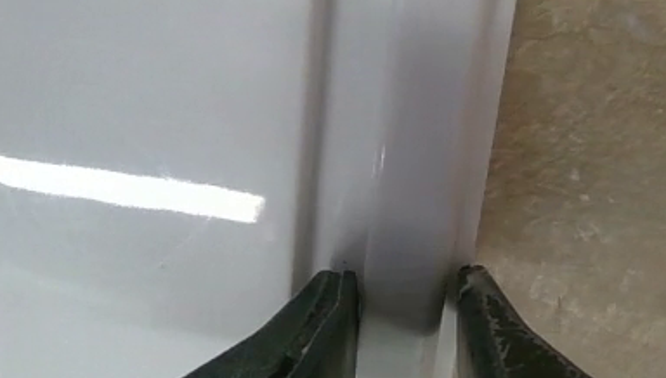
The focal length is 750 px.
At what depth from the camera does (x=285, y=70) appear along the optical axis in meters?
0.140

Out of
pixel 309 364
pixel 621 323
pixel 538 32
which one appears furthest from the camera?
pixel 621 323

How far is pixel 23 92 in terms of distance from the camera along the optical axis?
150 mm

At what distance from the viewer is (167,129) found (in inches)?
5.83

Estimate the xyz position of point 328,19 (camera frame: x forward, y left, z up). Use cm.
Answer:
(13.5, 0.0, 3.0)

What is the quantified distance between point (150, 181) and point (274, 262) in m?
0.029

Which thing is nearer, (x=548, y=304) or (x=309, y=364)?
(x=309, y=364)

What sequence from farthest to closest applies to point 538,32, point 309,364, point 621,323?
point 621,323 > point 538,32 > point 309,364

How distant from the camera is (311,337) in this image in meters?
0.105

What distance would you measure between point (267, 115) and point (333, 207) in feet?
0.071

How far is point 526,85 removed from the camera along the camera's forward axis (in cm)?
13.9

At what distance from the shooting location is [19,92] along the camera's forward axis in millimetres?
150

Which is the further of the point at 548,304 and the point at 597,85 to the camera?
the point at 548,304

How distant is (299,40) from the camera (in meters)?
0.137

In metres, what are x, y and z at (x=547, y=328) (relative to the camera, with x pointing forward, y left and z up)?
(0.160, -0.047, -0.031)

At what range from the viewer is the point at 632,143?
5.54 inches

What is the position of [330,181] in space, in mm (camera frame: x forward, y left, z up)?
(146, 0, 2)

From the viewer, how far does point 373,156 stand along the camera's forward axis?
142mm

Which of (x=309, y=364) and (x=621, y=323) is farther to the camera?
(x=621, y=323)

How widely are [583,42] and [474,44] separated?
0.022 meters

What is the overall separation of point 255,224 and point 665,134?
8.3cm

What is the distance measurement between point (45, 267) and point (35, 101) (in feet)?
0.114
